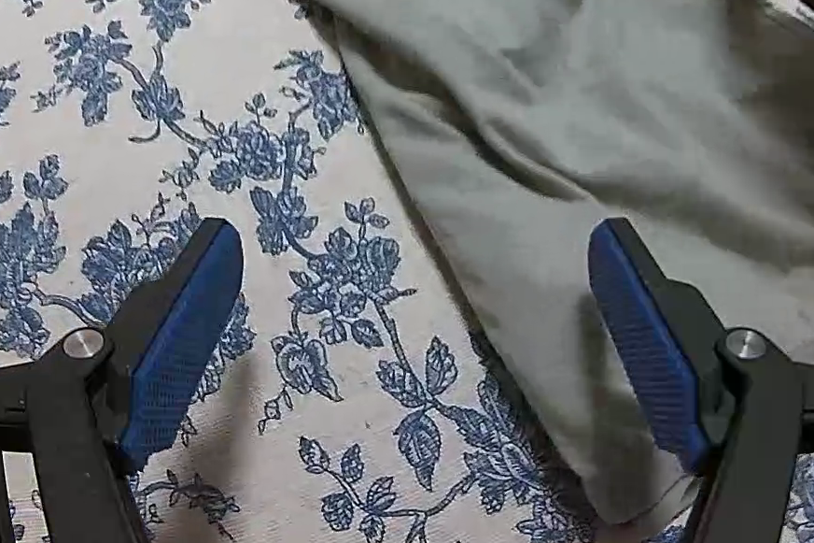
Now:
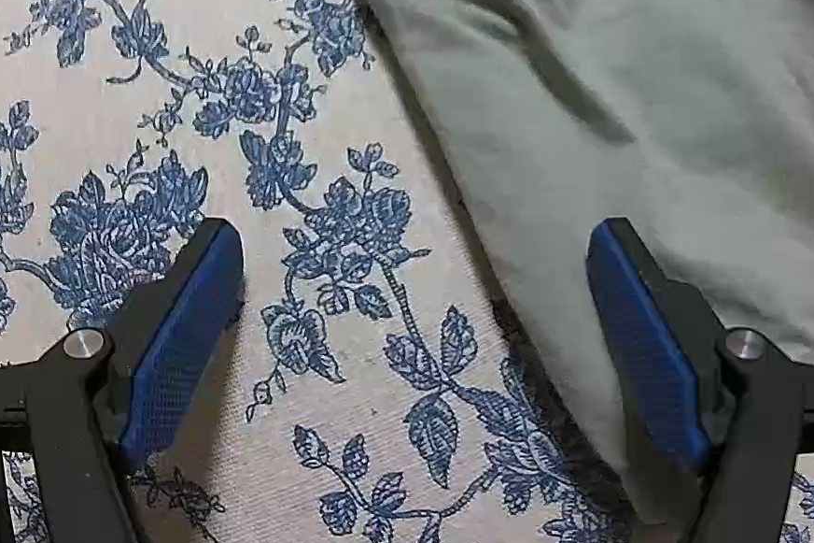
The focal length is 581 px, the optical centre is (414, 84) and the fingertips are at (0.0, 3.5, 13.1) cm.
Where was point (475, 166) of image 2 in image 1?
[452, 226]
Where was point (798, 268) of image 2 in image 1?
[744, 305]
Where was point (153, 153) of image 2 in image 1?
[173, 205]
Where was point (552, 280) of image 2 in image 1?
[524, 317]
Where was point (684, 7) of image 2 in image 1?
[651, 66]
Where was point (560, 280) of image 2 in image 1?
[531, 317]
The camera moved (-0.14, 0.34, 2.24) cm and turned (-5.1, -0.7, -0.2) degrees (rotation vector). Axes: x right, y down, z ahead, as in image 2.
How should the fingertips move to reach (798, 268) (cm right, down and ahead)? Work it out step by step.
Same point in image 1: (744, 305)
Lens distortion: too large to triangulate
Depth ≈ 12.3 cm
Right of the camera ≈ 10.2 cm
Down from the camera ≈ 4.9 cm
From the fingertips = (right, down, depth) − fingertips = (10.2, 4.9, 12.3) − (0.0, 3.5, 13.1) = (10.2, 1.4, -0.8) cm
Between the fingers? no
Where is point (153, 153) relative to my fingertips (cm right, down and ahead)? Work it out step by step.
Same point in image 1: (173, 205)
Lens distortion: noticeable, but triangulation still works here
With the camera's turn undone = (173, 205) rotated by (5.1, 0.7, 0.2) degrees = (184, 151)
Disparity in x = 184 − 153 = 31 px
Pixels from centre = 184 − 414 = -230 px
Depth = (focal length × move right − pixels from centre × move ahead) / disparity = (581 × (-0.14) − (-230) × 2.24) / 31 = (-81.34 − (-515.2)) / 31 = 433.86 / 31 = 14.0 cm
Right of the camera ≈ -6.8 cm
Down from the camera ≈ 1.8 cm
From the fingertips = (right, down, depth) − fingertips = (-6.8, 1.8, 14.0) − (0.0, 3.5, 13.1) = (-6.8, -1.7, 0.9) cm
Between the fingers? no
